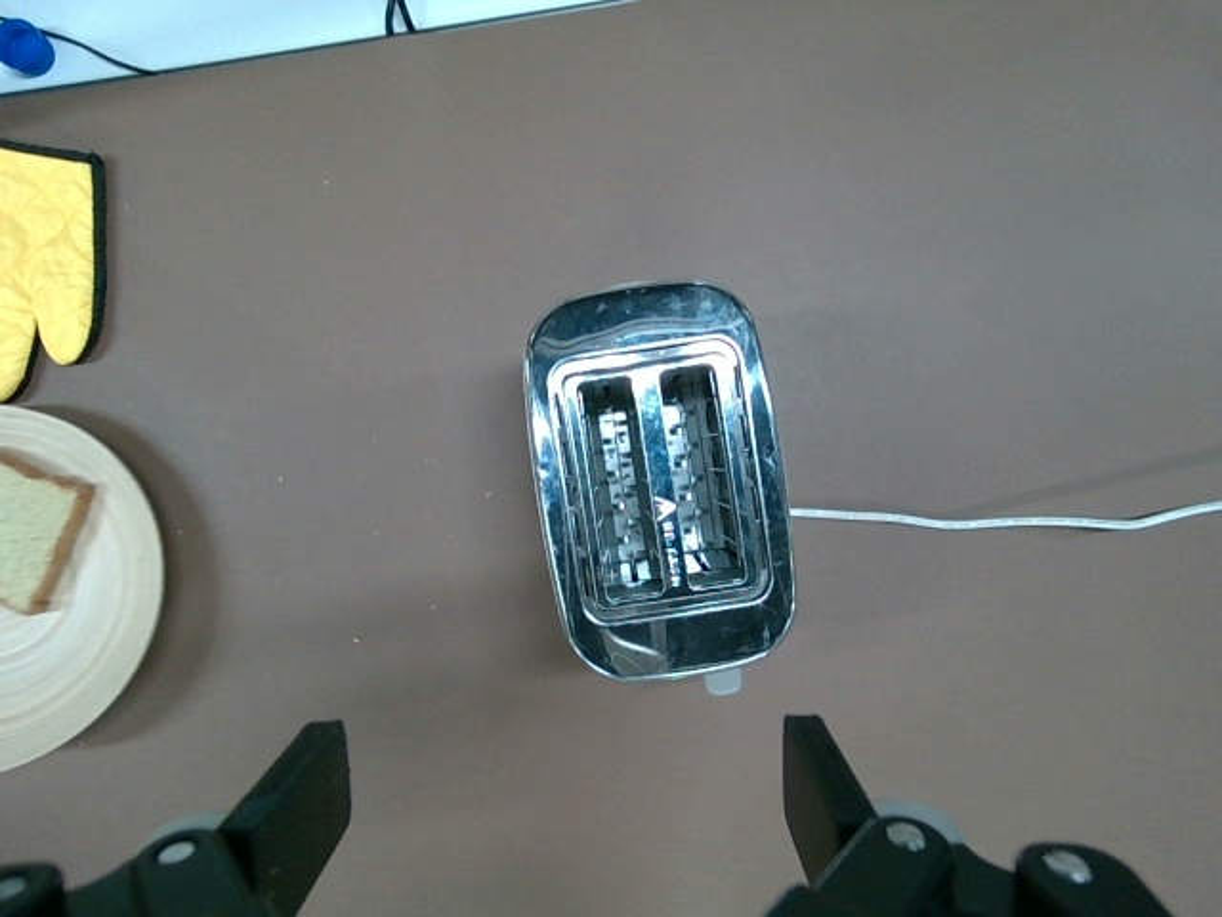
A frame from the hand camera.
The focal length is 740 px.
In reality, the toaster at (659, 480) is 15.5 cm wide.
The distance between the lens and the plate at (77, 633) is 62.6 cm.
The scene depth at the toaster at (659, 480) is 46.0 cm.
Along its longest axis, the toaster at (659, 480) measures 24.6 cm.
